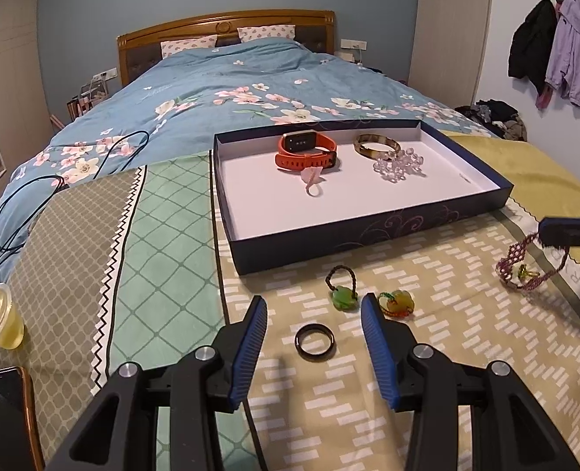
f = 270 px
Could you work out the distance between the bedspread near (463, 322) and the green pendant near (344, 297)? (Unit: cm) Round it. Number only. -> 9
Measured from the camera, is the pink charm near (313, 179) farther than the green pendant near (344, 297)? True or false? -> True.
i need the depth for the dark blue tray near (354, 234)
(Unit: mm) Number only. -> 186
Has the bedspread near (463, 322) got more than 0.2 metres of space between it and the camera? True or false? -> False.
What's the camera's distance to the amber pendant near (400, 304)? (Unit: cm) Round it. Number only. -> 15
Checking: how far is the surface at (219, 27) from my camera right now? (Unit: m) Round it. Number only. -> 1.58
